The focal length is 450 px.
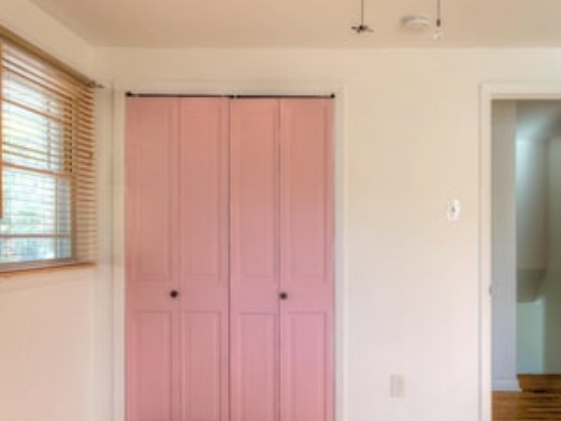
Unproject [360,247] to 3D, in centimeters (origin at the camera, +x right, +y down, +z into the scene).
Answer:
(49, 22, 259)

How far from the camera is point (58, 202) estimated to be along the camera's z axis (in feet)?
8.43

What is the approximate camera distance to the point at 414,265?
2.54 metres

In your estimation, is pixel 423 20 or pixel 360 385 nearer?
pixel 423 20

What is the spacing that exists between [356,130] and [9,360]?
2029 millimetres

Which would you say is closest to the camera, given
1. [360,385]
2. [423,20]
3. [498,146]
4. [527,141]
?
[423,20]

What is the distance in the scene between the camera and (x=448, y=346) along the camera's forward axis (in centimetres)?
248

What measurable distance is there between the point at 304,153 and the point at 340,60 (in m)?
0.59

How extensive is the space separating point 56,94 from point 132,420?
1.86 m

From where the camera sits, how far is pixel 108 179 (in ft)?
9.35

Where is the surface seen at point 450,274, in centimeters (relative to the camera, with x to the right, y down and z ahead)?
(101, 37, 250)

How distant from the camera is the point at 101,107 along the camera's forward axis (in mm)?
2864

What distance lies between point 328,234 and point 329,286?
31cm

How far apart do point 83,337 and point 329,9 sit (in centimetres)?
223

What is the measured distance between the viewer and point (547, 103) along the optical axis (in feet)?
10.4

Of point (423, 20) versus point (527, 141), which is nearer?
point (423, 20)

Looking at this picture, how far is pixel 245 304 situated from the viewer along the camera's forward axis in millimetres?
2687

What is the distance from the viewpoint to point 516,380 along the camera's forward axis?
343 centimetres

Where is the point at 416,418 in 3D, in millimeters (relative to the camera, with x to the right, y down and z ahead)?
(803, 1210, 2492)

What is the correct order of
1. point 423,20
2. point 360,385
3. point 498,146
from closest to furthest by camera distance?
point 423,20, point 360,385, point 498,146

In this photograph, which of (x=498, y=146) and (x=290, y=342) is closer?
(x=290, y=342)

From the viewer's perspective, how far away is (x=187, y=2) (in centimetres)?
222

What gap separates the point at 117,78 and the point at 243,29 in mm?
867
